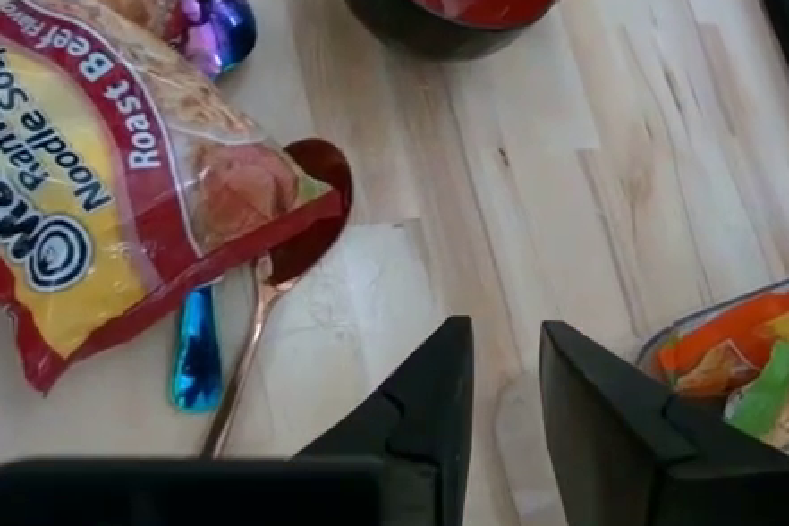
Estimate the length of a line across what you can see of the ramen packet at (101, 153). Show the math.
Actual size ≈ 11.4 cm
Edge pixels: (11, 3), (185, 291)
Size in the image = √((185 - 11)² + (291 - 3)²) = 336 px
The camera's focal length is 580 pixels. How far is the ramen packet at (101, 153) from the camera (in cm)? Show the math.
Depth = focal length · actual size / size in the image = 580 · 11.4 / 336 = 19.7 cm
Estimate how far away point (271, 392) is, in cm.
23.7
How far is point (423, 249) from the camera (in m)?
0.285
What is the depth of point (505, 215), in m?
0.312
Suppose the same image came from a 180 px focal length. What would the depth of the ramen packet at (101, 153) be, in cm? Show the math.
Depth = focal length · actual size / size in the image = 180 · 11.4 / 336 = 6.1 cm
